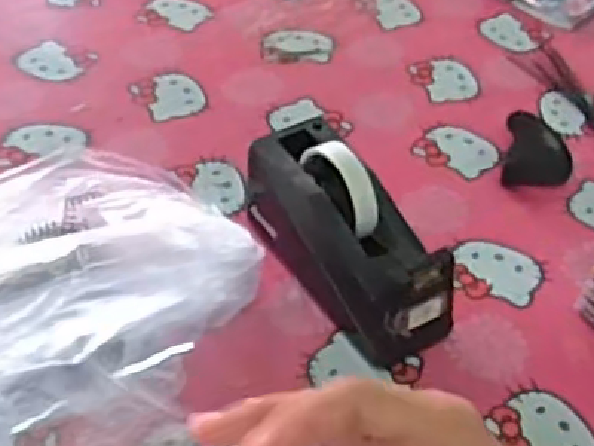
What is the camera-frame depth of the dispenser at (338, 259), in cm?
72.2
